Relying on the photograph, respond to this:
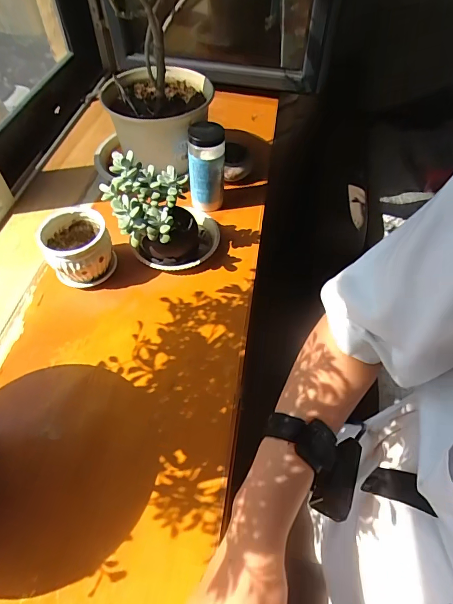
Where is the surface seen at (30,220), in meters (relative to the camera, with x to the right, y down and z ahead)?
(-0.362, -0.150, 0.704)

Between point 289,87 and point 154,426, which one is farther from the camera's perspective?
point 289,87

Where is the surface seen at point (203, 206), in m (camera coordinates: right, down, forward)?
(-0.044, -0.181, 0.722)

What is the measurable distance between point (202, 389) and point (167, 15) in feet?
1.985

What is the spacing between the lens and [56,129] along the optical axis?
0.917 meters

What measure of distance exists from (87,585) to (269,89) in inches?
40.23

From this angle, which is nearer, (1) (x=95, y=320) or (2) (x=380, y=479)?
(2) (x=380, y=479)

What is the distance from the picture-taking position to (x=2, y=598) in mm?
386

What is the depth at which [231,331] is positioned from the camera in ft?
1.901

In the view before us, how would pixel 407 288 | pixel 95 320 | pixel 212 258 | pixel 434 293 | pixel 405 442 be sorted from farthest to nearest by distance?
pixel 212 258 > pixel 95 320 > pixel 405 442 > pixel 407 288 > pixel 434 293

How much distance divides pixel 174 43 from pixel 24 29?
43.0 centimetres

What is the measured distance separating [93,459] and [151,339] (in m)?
0.178

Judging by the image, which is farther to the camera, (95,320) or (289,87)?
(289,87)

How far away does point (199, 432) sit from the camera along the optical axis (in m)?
0.489

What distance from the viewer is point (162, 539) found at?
1.372 ft

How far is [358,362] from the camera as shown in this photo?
351mm

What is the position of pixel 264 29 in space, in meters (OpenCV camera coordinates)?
(0.116, -0.826, 1.159)

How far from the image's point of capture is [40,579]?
396 mm

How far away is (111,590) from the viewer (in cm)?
39.2

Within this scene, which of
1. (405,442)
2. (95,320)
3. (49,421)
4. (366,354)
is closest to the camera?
(366,354)

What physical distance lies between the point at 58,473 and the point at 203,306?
297 millimetres

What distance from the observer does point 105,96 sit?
2.241ft

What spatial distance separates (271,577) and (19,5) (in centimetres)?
136.7
